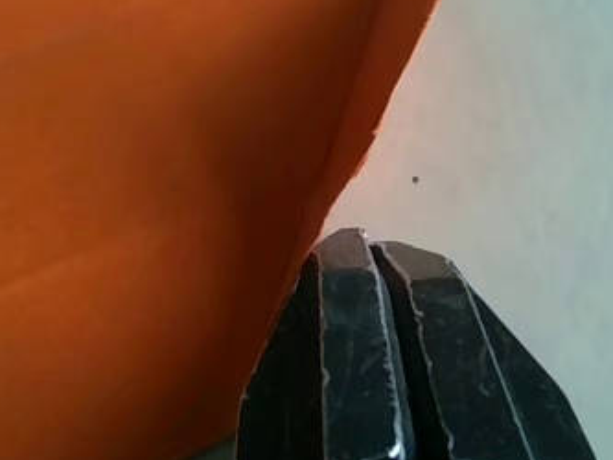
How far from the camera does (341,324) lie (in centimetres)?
7.2

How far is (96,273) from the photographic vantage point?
10.6 centimetres

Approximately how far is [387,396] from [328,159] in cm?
5.7

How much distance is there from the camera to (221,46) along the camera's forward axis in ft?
0.400

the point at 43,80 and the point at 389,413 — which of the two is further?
the point at 43,80

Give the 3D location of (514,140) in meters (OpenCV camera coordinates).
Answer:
(0.035, -0.015, 0.119)

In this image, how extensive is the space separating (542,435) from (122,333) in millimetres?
61

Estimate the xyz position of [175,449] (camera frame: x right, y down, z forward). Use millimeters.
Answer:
(-17, 29, 98)

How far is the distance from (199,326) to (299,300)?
0.027 metres

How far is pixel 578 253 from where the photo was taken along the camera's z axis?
0.111 metres

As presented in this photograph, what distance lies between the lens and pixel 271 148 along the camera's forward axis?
0.374ft

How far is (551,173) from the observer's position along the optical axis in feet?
0.382

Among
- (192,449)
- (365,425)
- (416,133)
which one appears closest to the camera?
(365,425)

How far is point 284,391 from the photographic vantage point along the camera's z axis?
6.7cm

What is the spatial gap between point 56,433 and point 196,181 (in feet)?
0.132

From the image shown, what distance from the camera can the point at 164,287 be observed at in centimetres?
10.5

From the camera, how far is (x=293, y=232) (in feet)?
0.359

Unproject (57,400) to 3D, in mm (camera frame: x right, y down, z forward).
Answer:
(-33, 23, 99)

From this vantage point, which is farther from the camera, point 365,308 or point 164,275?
point 164,275

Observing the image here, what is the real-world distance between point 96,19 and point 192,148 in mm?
33

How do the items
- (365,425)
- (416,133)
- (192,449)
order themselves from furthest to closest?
(416,133) > (192,449) > (365,425)

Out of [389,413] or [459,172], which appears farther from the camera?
[459,172]

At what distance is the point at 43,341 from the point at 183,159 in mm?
34
